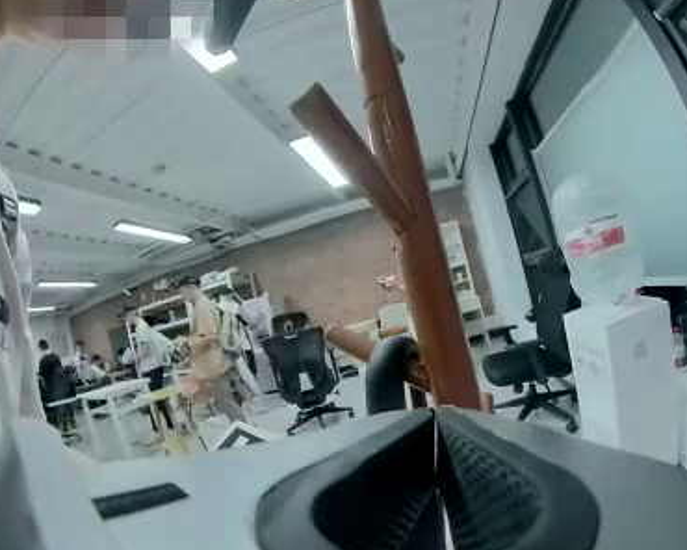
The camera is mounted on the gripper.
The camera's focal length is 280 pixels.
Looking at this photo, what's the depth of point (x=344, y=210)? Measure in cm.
Looks like 458.4 cm.
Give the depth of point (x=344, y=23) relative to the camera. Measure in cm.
Its depth is about 158.3 cm.
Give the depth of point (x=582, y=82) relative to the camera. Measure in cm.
Somewhere near 114.0 cm.
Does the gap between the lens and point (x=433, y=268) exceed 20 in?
no
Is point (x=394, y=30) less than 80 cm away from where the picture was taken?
no
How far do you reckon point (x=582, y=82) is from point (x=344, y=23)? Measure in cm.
I'd say 165.4 cm.
